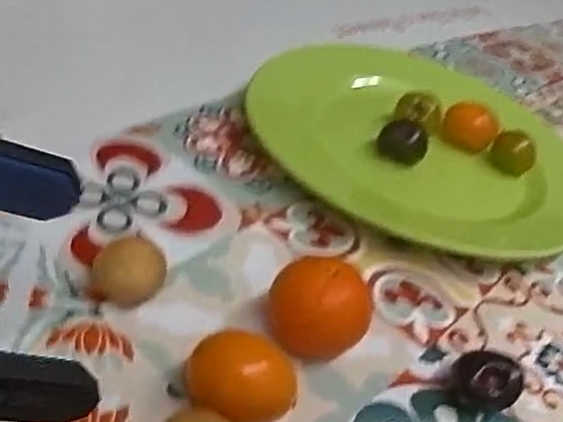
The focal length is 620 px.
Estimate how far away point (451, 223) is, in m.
0.314
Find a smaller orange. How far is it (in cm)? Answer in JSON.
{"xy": [320, 305], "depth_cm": 22.1}
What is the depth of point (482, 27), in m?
0.614
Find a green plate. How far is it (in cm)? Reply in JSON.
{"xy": [320, 106], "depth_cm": 36.9}
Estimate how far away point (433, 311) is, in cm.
27.5
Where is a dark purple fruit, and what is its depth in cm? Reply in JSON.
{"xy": [486, 382], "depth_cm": 22.8}
